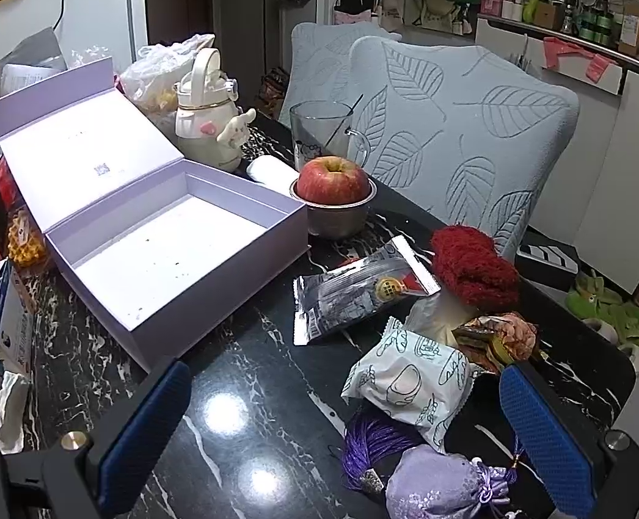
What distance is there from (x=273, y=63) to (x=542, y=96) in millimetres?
2922

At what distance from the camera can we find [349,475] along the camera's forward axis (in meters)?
0.223

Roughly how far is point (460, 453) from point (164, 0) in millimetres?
4142

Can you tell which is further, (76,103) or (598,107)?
(598,107)

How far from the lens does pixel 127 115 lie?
488mm

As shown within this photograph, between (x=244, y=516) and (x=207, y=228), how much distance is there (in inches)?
12.96

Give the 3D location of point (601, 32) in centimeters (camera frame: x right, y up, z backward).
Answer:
(112.0, 91.7, -97.4)

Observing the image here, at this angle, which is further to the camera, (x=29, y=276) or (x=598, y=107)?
(x=598, y=107)

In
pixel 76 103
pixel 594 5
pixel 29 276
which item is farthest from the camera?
pixel 594 5

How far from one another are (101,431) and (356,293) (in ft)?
0.823

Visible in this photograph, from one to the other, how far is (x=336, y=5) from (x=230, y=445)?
214.6 cm

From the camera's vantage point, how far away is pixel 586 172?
49.29 inches

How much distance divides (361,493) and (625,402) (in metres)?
0.262

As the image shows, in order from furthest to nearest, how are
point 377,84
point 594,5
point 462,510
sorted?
point 594,5 → point 377,84 → point 462,510

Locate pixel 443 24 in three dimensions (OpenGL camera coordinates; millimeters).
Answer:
(819, 1600, -2081)

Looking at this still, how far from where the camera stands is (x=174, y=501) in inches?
7.99

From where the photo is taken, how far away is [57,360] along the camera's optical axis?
0.286m

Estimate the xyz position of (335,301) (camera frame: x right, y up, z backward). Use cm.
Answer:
(1.3, -3.5, -30.8)

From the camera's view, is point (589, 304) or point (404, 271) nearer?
point (404, 271)

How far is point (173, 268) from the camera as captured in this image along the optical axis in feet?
1.268

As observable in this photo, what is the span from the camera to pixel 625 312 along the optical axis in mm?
1188

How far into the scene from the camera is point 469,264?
277 millimetres

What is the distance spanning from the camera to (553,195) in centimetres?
142.8
